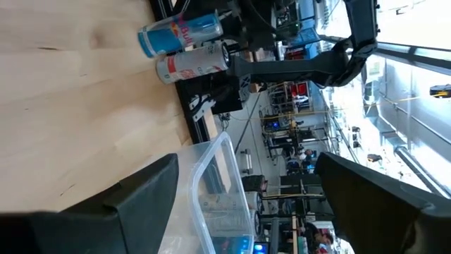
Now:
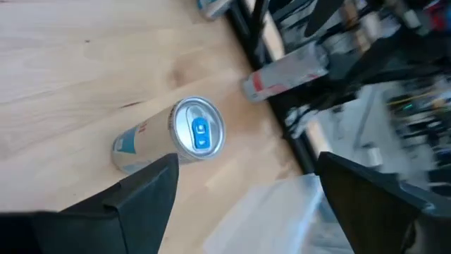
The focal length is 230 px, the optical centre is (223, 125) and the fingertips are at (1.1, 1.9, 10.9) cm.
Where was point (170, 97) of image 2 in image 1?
[89, 55]
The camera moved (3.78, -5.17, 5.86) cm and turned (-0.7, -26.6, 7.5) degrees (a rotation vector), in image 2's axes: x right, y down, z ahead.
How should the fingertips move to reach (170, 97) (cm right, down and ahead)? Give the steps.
Match in image 1: (89, 55)
Lens distortion: small
With the camera's turn undone = (89, 55) rotated by (0.7, 26.6, -7.5) degrees = (201, 71)
Shift in x = 201 - 170 = 31 px
Pixels from centre = 201 - 223 = -22 px
Depth = (focal length * move right - pixels from centre * move ahead) / shift = (230 * 3.78 - (-22) * 5.86) / 31 = (869.4 - (-128.92)) / 31 = 998.32 / 31 = 32.2 cm
Right of the camera = (x - centre x) * depth / focal length = (170 - 223) * 32.2 / 230 = -7.4 cm
Down from the camera = (y - centre y) * depth / focal length = (97 - 125) * 32.2 / 230 = -3.9 cm
Offset = (right, down, depth) - fingertips = (-7.4, -3.9, 32.2) - (1.1, 1.9, 10.9) = (-8.5, -5.8, 21.3) cm
Between the fingers? no
